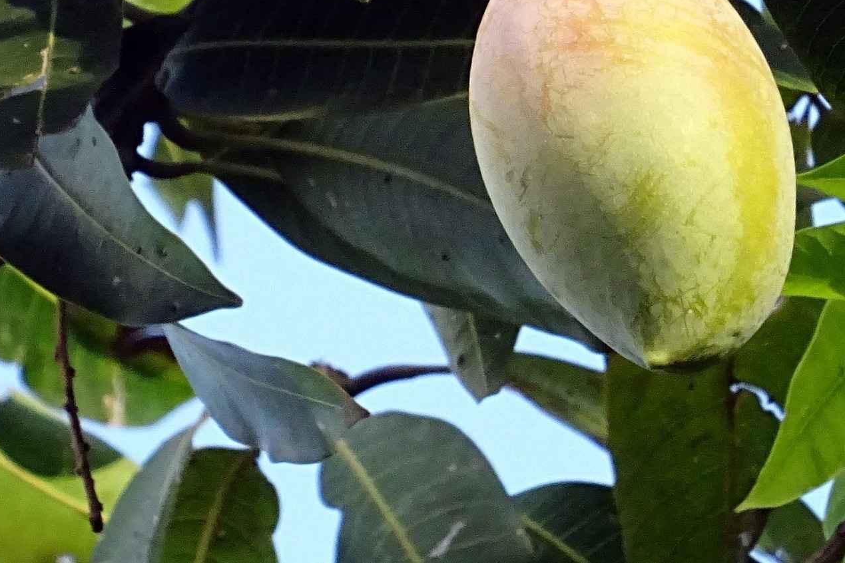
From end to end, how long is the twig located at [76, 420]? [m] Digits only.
0.082
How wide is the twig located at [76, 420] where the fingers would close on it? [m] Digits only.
0.004
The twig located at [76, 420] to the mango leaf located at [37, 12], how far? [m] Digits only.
0.155
